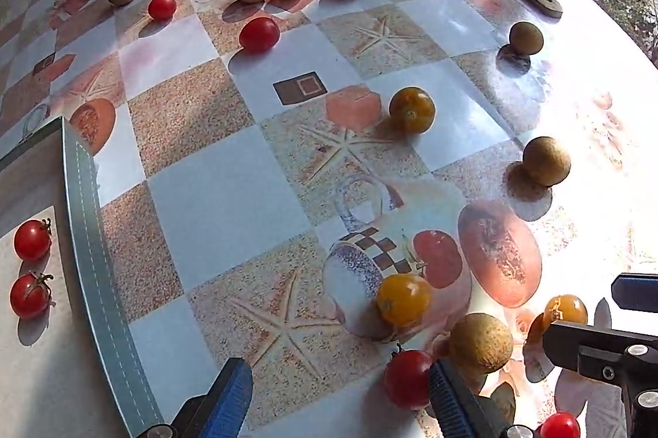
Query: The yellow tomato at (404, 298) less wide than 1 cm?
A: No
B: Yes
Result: A
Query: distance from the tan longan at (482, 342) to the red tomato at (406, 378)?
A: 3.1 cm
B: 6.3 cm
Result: A
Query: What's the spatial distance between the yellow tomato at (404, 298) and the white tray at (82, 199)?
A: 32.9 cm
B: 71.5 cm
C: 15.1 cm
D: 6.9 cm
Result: C
